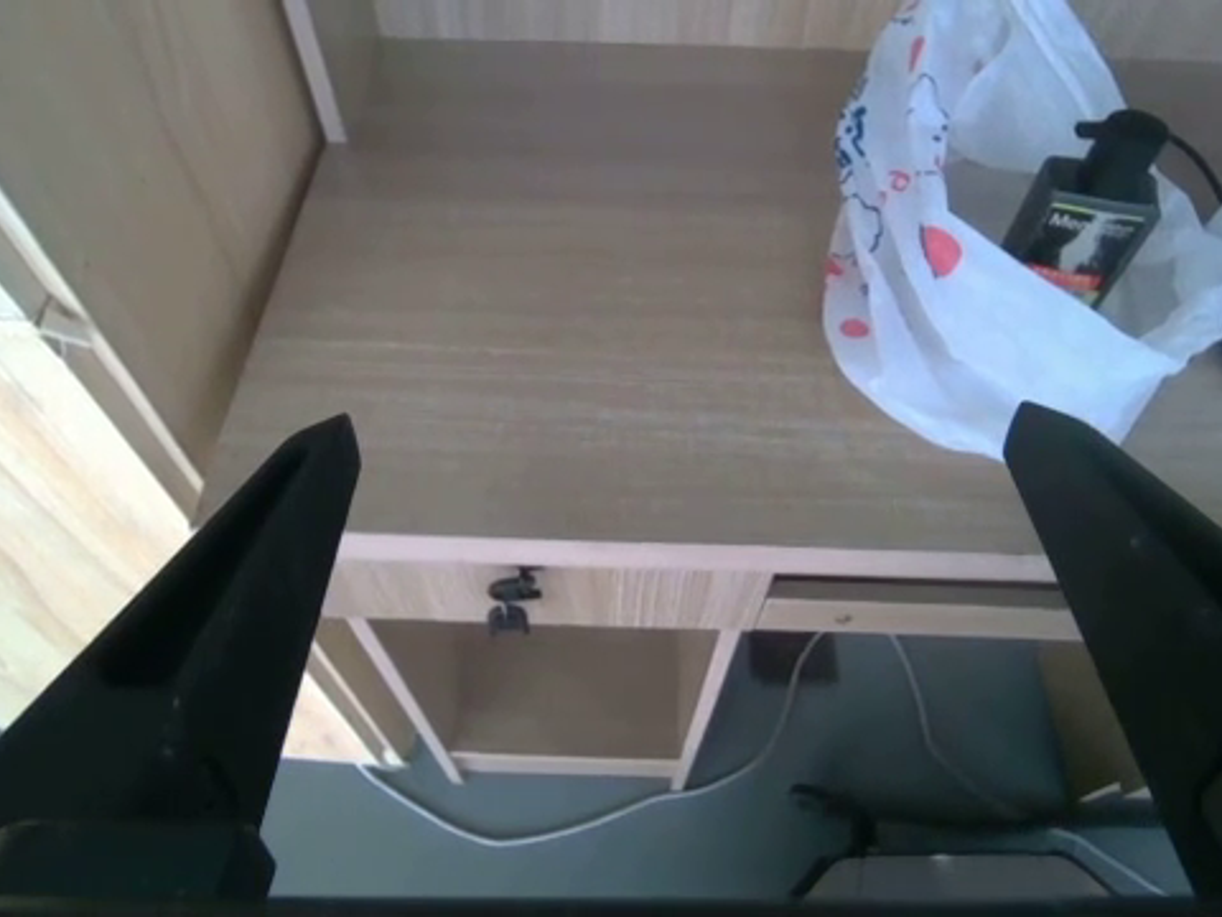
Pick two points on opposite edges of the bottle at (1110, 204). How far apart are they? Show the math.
Real size ~ 6.7 cm
Opposite edges: (1044, 161), (1151, 230)
Apparent size = sqrt((1151 - 1044)**2 + (230 - 161)**2) = 127 px
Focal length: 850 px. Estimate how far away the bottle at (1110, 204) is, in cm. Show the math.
Depth = focal length * real size / apparent size = 850 * 6.7 / 127 = 44.8 cm
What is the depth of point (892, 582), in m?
0.494
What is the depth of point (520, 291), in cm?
52.4
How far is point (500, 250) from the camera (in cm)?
54.5
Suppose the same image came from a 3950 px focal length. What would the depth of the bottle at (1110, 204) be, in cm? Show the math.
Depth = focal length * real size / apparent size = 3950 * 6.7 / 127 = 208.4 cm
